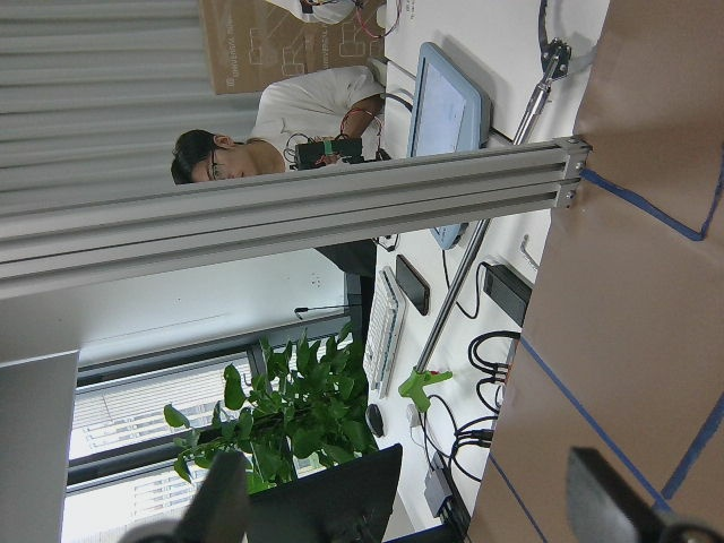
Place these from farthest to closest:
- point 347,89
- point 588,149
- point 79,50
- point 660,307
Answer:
point 79,50 → point 347,89 → point 588,149 → point 660,307

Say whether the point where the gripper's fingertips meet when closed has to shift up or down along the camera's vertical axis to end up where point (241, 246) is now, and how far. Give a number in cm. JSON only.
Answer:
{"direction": "up", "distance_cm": 7.8}

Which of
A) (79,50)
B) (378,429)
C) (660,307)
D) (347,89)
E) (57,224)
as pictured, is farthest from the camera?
(79,50)

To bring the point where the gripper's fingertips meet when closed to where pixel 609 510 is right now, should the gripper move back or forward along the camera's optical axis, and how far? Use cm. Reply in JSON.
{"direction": "back", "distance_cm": 4.1}

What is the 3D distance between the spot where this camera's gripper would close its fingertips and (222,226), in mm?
291

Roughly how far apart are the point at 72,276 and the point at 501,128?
59.4 cm

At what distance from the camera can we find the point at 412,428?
4.423ft

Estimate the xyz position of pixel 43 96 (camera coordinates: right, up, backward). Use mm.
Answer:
(-1782, 972, -2909)

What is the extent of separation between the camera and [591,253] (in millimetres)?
524

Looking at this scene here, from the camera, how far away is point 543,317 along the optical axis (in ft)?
2.021

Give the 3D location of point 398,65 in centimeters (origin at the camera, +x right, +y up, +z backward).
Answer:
(6.9, 41.3, -105.1)

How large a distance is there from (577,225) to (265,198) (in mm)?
318

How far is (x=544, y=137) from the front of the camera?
67.1 centimetres

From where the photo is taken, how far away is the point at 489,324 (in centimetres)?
88.2

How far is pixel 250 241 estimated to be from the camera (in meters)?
0.430

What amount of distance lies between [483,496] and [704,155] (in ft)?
2.134

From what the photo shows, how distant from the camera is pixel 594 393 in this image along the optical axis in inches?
21.90

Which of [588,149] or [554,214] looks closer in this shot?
[588,149]

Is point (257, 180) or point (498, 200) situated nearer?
point (257, 180)

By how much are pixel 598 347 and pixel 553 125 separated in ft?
0.927

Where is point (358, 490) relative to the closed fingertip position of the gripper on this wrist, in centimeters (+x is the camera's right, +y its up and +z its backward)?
(-2.4, -37.6, -88.1)

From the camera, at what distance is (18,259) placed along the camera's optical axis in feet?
1.213

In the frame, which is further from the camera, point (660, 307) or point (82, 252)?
point (660, 307)

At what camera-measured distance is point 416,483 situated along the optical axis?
1382 millimetres

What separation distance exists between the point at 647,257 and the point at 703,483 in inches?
7.78

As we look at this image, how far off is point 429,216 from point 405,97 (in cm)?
64.9

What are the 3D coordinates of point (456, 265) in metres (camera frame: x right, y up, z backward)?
(0.170, 0.012, -0.970)
